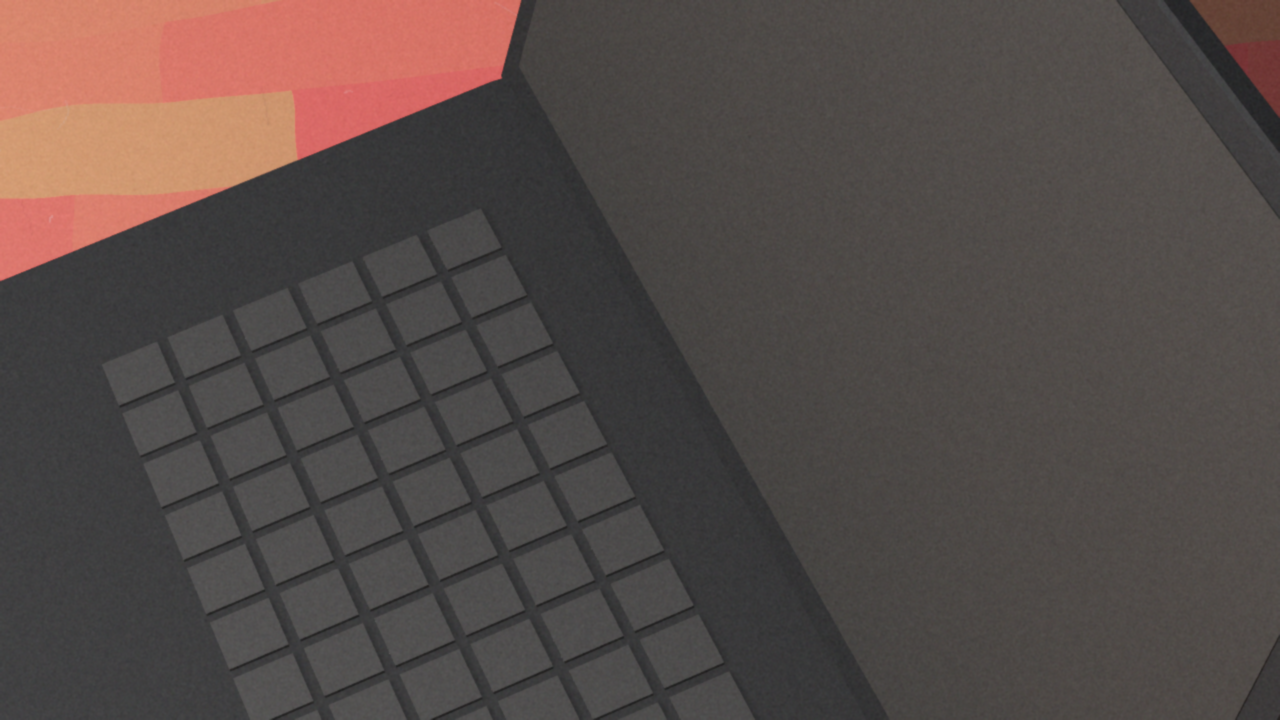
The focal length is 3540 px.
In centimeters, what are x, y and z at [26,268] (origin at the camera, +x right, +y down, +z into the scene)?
(-17.3, -2.6, 99.7)

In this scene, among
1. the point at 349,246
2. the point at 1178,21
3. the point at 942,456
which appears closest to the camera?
the point at 1178,21

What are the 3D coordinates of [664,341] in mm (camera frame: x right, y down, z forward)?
(6, -5, 927)

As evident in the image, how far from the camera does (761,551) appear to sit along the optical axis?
88.5cm

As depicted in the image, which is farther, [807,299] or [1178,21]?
[807,299]

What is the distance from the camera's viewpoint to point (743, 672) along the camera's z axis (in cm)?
86.3

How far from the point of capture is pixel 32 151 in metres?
1.03

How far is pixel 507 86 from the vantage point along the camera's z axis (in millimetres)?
998

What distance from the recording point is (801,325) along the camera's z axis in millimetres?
857

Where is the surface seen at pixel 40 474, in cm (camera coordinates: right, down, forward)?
(-15.8, 3.0, 93.4)

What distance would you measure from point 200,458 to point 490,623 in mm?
99

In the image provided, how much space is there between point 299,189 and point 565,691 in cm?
19.1

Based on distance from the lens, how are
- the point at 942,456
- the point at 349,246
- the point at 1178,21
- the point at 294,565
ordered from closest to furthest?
the point at 1178,21, the point at 942,456, the point at 294,565, the point at 349,246

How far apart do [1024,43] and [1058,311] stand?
5.8 centimetres

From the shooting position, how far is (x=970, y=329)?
787 mm

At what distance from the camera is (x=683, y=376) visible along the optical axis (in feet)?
3.01

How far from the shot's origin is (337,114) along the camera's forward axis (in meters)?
1.02

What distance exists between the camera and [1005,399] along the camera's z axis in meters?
0.78

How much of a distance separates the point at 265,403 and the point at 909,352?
8.07 inches

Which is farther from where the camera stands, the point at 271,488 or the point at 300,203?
the point at 300,203

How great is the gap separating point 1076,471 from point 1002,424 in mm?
30

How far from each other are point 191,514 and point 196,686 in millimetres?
53
